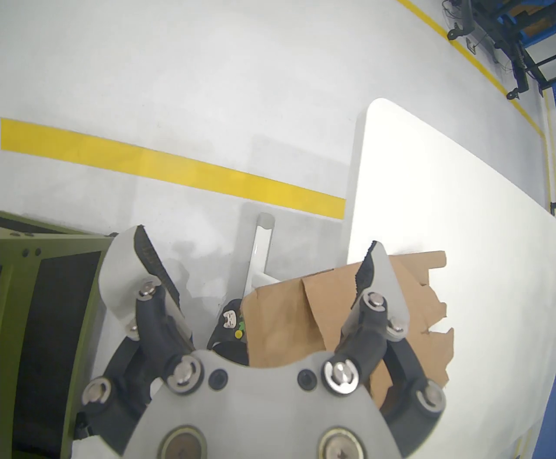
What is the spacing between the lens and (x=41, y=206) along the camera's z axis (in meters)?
0.593

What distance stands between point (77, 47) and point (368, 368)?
3.617 feet

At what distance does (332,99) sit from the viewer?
0.960m

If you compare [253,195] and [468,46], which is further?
[468,46]

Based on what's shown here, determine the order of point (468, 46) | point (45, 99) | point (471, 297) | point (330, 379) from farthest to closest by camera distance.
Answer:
point (468, 46)
point (45, 99)
point (471, 297)
point (330, 379)

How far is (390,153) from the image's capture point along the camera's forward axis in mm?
218

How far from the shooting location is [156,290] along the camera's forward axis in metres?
0.082

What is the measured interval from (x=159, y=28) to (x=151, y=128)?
392 mm

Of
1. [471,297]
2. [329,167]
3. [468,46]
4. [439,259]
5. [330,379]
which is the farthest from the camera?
[468,46]

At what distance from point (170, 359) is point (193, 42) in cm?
105.8

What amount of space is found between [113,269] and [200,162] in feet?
2.430

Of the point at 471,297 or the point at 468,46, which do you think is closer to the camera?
the point at 471,297

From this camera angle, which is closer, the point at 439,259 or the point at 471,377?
the point at 439,259

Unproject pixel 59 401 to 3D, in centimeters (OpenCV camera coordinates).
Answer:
(-50.5, 41.1, 44.5)

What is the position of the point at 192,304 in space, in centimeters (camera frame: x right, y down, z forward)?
(-25.7, 25.2, 72.6)

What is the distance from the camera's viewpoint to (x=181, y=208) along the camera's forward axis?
72.7cm

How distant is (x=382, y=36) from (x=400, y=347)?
65.70 inches

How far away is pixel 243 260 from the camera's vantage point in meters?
0.792

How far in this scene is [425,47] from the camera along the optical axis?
4.058ft

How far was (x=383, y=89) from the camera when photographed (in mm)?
1082

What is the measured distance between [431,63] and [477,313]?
1.754 meters

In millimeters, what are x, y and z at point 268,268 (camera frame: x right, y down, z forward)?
(10, 140, 824)

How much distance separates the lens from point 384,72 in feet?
3.580
